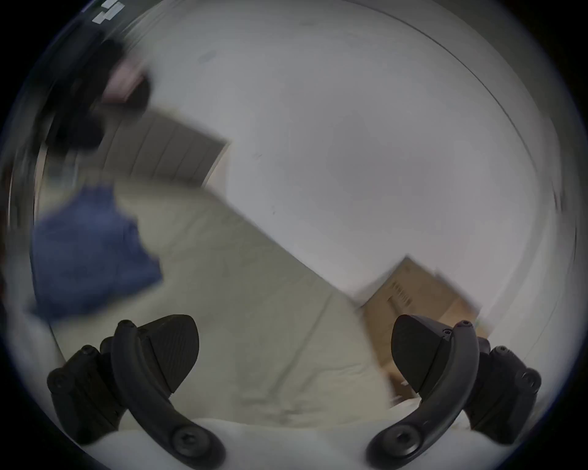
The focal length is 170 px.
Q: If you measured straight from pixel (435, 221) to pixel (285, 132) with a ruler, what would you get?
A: 1195 millimetres
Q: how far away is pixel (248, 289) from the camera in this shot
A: 590 millimetres
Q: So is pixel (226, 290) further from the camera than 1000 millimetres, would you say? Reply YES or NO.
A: NO
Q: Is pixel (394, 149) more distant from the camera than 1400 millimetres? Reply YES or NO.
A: NO
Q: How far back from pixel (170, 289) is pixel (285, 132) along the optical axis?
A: 676 millimetres
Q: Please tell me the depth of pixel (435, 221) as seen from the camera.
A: 934 millimetres
